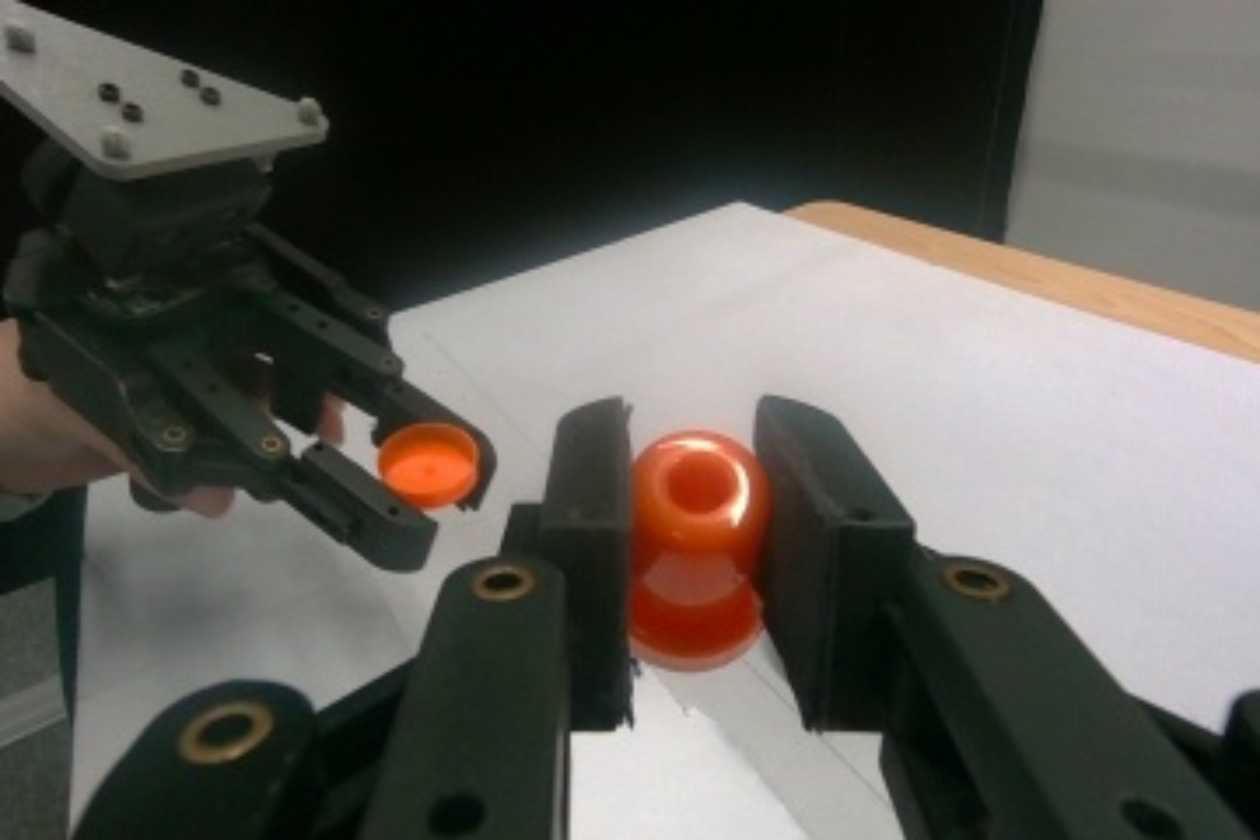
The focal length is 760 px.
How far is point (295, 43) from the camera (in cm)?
66.0
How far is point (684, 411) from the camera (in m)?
0.38
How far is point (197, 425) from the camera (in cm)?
19.3
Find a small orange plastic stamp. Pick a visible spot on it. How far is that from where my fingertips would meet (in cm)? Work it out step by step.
Where the fingertips would meet: at (684, 477), depth: about 11.2 cm
Small orange plastic stamp: at (701, 491), depth: about 9.3 cm
Ahead = object depth - fingertip depth = 9.3 - 11.2 = -1.9 cm
Right of the fingertips: about 0.1 cm
Down from the fingertips: about 0.0 cm
Straight-line distance = sqrt(ahead^2 + right^2 + down^2) = sqrt((-1.9)^2 + 0.1^2 + 0.0^2) = 1.9 cm
